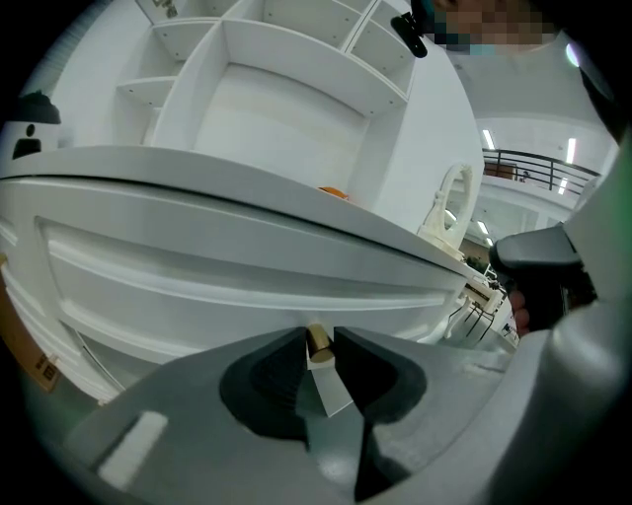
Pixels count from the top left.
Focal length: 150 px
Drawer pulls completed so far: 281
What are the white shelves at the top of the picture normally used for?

Storing or displaying things

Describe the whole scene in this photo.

A gripper with dark jaws is held up to the front of a white piece of furniture, with a small brass-coloured piece between the jaw tips. White open shelves rise above the furniture's top, and a person is partly visible at the upper right with their face blurred out. Behind them is a bright indoor space with ceiling lights and an upper level with a dark railing.

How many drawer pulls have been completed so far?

281 drawer pulls

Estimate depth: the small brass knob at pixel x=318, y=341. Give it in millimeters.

93 millimeters

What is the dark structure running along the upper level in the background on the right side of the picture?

It is a dark railing.

